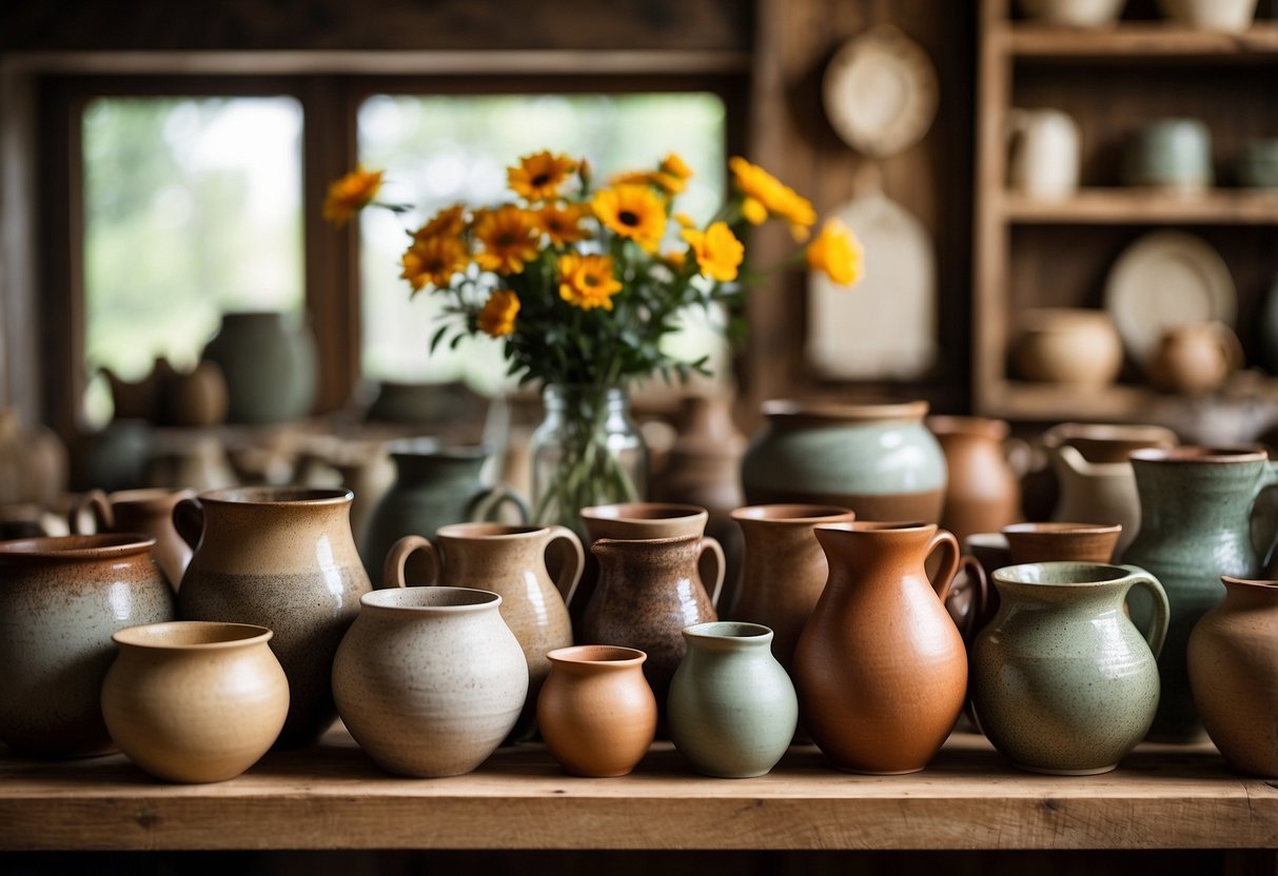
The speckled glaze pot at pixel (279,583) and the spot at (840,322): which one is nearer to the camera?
speckled glaze pot at pixel (279,583)
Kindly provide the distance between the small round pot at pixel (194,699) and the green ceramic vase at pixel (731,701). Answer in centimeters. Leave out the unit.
35.2
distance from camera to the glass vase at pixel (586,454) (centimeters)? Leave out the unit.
163.4
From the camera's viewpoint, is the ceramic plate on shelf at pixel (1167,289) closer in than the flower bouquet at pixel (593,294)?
No.
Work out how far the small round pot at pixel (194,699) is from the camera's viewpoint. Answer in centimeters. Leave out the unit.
127.9
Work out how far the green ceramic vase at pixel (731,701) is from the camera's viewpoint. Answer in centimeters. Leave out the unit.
131.2
